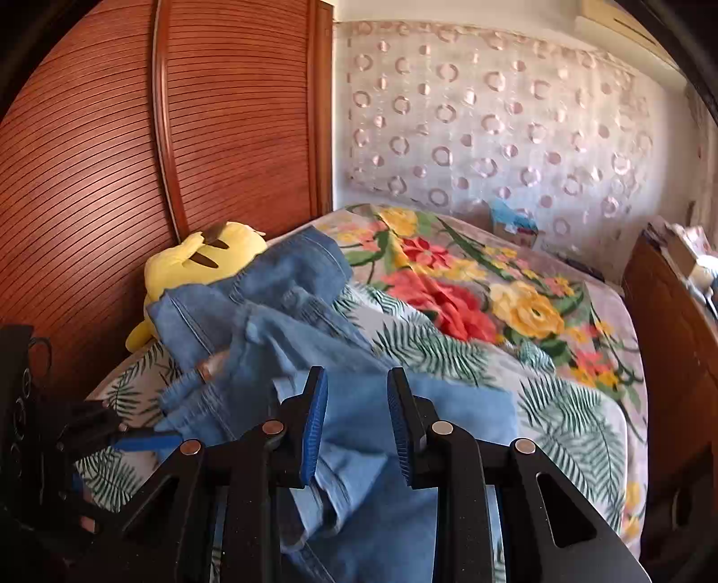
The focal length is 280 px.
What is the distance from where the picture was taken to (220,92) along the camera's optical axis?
1.808 feet

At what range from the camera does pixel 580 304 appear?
80.5 cm

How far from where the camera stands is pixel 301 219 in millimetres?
1141

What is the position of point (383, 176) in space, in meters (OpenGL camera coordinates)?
(0.186, 0.941, -1.815)

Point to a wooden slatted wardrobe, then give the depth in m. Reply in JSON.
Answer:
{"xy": [157, 157], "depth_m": 0.503}

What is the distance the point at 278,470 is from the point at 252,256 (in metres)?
0.63

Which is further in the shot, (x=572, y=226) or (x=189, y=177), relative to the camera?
(x=572, y=226)

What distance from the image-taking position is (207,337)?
278 millimetres

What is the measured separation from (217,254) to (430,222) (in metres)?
0.89

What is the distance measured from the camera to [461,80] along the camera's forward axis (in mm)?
1171

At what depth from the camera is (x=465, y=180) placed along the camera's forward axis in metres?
1.56

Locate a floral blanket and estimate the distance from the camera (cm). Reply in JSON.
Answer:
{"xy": [471, 292], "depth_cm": 83.7}

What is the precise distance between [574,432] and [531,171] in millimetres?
1684

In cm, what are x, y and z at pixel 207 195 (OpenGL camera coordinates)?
(-44.4, 33.6, -69.1)

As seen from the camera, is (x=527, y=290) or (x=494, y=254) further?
(x=494, y=254)

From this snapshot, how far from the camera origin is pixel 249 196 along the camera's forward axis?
33.09 inches

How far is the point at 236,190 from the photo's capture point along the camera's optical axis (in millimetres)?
785

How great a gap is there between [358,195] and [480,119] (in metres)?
1.07

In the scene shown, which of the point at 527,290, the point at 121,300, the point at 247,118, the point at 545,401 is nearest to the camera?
the point at 545,401

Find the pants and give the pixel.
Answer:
[287, 314]
